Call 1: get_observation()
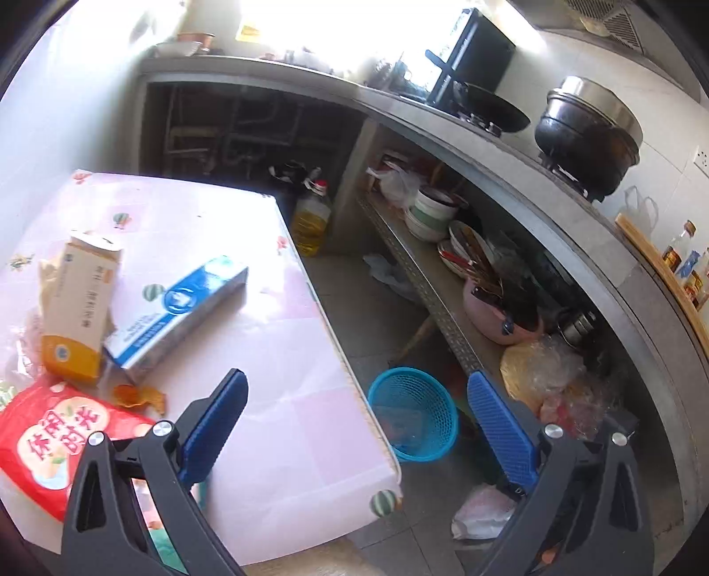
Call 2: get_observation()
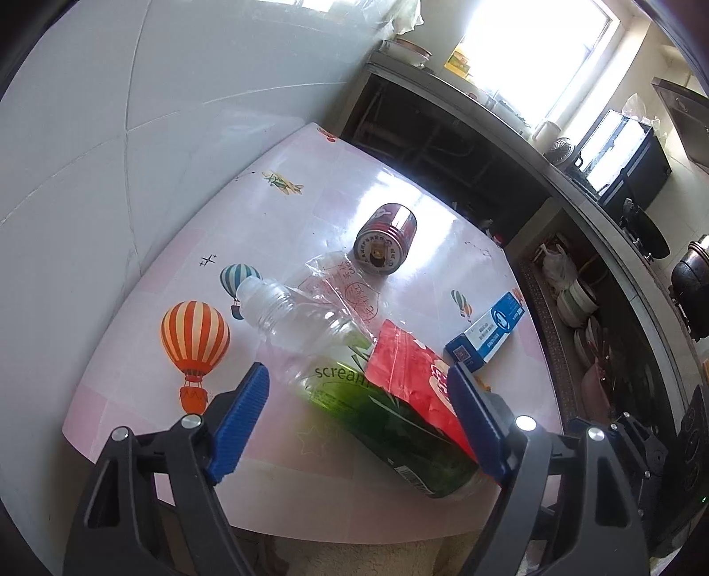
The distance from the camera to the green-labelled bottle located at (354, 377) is 0.159 meters.
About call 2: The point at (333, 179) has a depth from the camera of 0.444 meters.
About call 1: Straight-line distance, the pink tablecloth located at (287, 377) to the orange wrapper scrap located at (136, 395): 0.163 meters.
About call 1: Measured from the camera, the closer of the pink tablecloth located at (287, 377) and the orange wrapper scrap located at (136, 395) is the orange wrapper scrap.
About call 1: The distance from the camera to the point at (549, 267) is 0.674 meters.
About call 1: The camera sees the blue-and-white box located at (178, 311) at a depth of 0.239 meters.
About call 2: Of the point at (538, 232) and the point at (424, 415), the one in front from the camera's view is the point at (424, 415).
